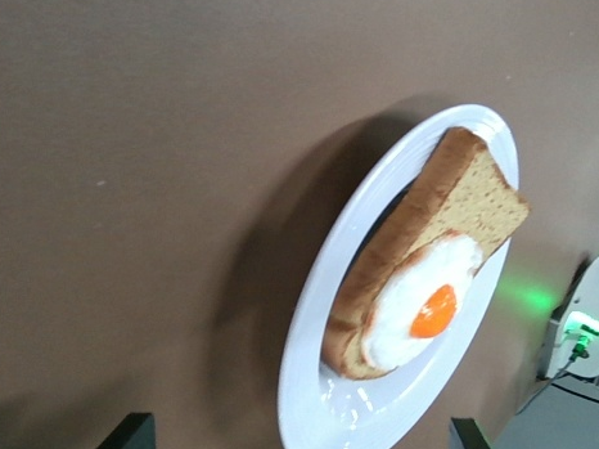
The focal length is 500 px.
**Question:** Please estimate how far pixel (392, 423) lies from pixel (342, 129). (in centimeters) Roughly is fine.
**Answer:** 20 cm

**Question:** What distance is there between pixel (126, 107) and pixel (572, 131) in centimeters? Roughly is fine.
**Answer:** 46 cm

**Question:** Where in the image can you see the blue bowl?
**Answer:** not visible

